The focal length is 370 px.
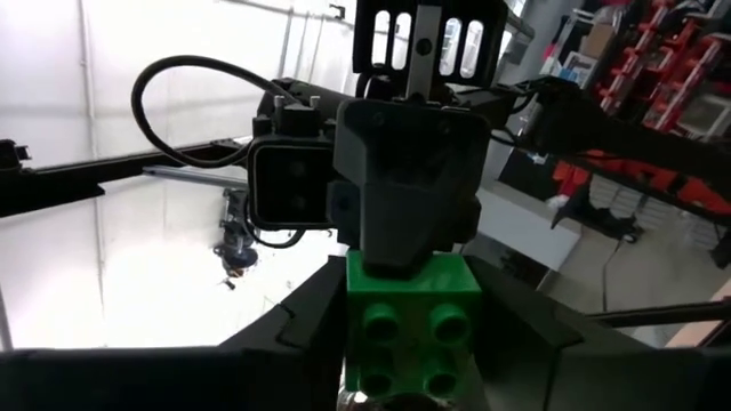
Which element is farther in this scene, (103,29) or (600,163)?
(600,163)

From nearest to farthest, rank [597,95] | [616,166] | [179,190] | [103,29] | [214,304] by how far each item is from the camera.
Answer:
[103,29] → [597,95] → [616,166] → [179,190] → [214,304]

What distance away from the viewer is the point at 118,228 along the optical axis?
7.220ft

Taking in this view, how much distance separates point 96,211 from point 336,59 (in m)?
2.115

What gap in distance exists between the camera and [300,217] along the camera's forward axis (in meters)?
0.199

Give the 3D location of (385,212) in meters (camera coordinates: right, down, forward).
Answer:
(0.005, 0.002, 0.107)

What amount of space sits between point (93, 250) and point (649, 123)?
310.3 centimetres

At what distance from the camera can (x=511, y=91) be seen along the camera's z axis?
43.2cm

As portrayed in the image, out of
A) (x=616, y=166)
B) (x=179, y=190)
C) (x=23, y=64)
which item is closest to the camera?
(x=23, y=64)

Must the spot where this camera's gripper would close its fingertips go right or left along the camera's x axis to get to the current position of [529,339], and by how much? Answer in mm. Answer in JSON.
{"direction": "right", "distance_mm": 19}

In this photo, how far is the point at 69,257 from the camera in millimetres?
2024

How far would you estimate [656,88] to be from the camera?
1.773 metres

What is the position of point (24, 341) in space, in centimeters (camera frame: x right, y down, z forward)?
(-189.6, 74.4, 202.9)

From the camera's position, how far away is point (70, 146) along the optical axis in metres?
1.800

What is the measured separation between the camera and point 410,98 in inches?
5.78

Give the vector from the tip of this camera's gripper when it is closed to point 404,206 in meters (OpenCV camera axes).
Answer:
(0.001, -0.019, 0.001)

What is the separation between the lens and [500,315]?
0.076 meters

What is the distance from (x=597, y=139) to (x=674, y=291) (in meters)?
2.835

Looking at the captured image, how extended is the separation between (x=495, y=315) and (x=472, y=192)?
56 millimetres

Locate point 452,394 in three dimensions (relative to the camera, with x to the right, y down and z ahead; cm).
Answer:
(2.1, 4.5, 8.9)

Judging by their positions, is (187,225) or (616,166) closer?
(616,166)

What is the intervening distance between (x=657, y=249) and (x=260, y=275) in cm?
342.2

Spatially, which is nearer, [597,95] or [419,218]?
[419,218]

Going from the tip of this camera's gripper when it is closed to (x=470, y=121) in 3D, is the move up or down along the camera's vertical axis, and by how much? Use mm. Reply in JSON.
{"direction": "up", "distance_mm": 51}

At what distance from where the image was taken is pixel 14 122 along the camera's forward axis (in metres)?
1.581

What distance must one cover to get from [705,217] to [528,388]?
274.8cm

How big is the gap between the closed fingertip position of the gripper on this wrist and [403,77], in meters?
0.093
